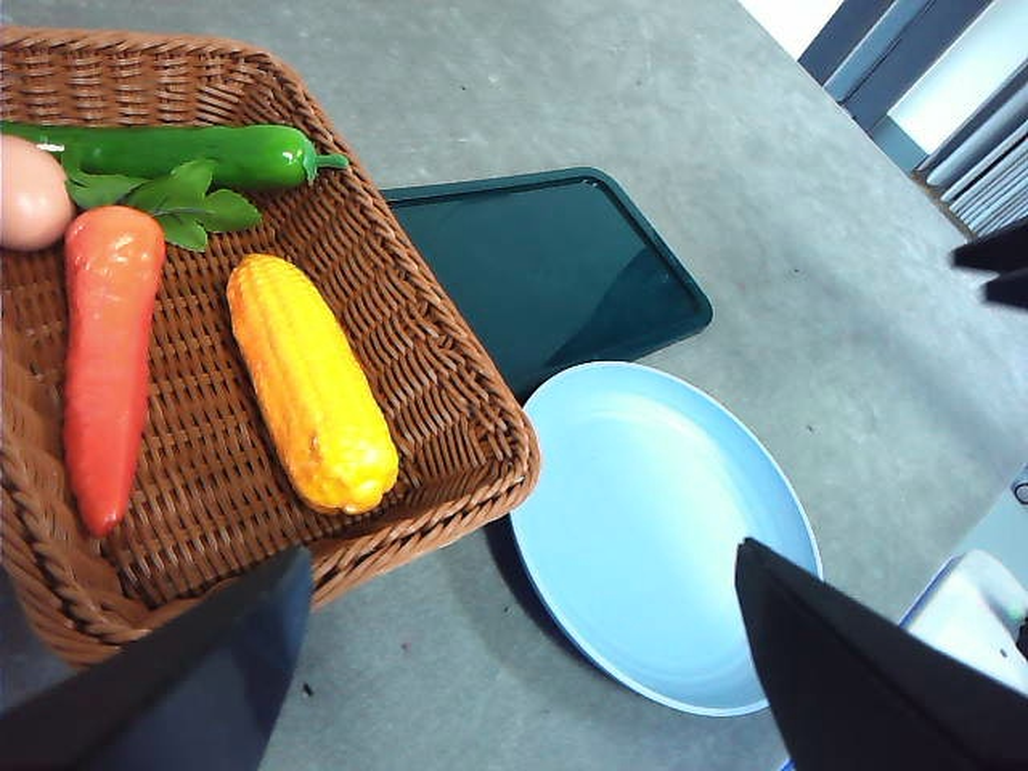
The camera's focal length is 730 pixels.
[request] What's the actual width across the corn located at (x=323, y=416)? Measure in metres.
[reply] For the corn located at (x=323, y=416), the width is 0.043 metres.
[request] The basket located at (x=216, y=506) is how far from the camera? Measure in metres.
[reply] Relative to the camera, the basket located at (x=216, y=506) sits at a depth of 0.301 metres.
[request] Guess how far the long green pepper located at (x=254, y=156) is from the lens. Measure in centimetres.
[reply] Seen from the camera, the long green pepper located at (x=254, y=156) lies at a depth of 35.9 centimetres.
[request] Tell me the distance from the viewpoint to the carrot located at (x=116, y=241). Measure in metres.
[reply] The camera sees the carrot located at (x=116, y=241) at a depth of 0.303 metres.
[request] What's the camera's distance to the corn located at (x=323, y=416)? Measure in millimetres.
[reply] The camera sees the corn located at (x=323, y=416) at a depth of 296 millimetres.
